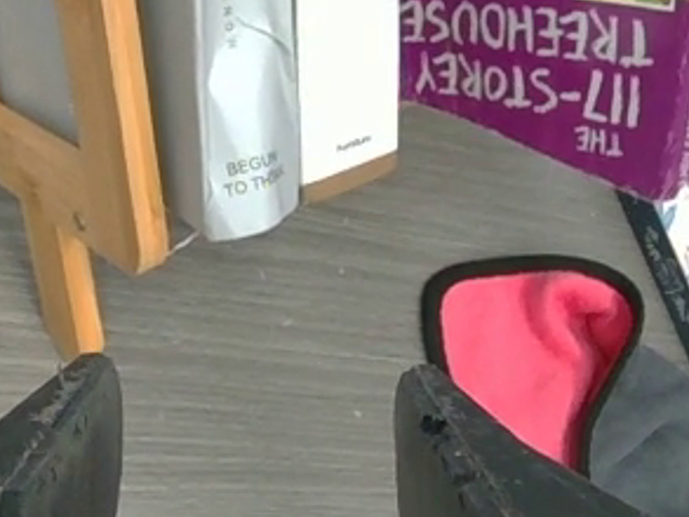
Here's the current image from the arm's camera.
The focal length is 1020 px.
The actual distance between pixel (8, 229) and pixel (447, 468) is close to 361 millimetres.
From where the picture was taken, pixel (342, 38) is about 318 millimetres away.
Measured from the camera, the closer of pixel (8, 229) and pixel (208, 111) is pixel (208, 111).
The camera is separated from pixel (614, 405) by 530 millimetres.
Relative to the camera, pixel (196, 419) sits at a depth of 438 millimetres.
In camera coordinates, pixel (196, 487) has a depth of 427 millimetres.
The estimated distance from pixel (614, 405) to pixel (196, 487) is 226 millimetres.
